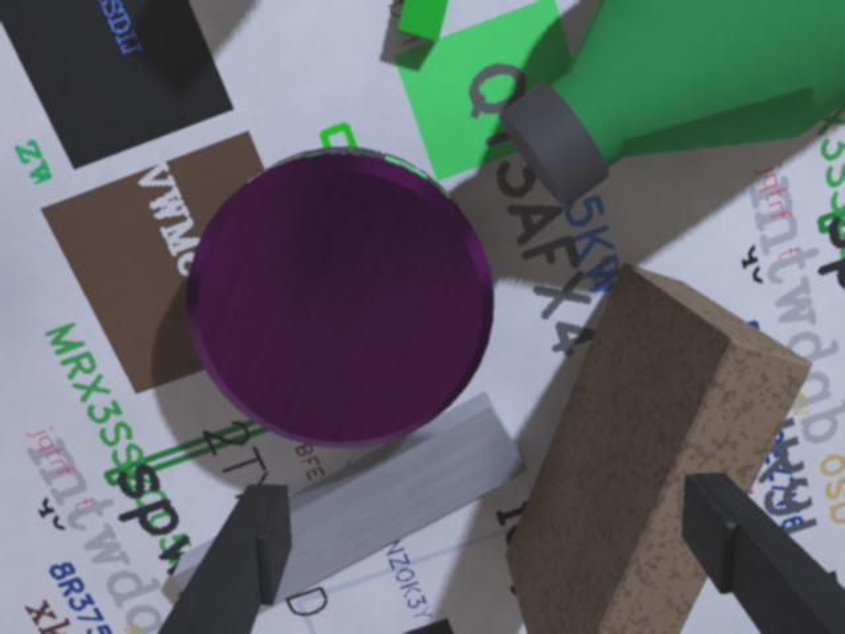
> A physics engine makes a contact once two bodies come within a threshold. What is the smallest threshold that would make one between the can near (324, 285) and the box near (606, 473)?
4.0 centimetres.
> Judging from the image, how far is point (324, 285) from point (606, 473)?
9.4 centimetres.
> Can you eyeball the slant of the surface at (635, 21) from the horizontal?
51°.
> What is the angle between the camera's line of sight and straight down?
17°.
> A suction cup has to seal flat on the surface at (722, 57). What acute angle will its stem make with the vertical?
31°.
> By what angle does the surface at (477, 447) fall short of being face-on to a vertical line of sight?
0°.
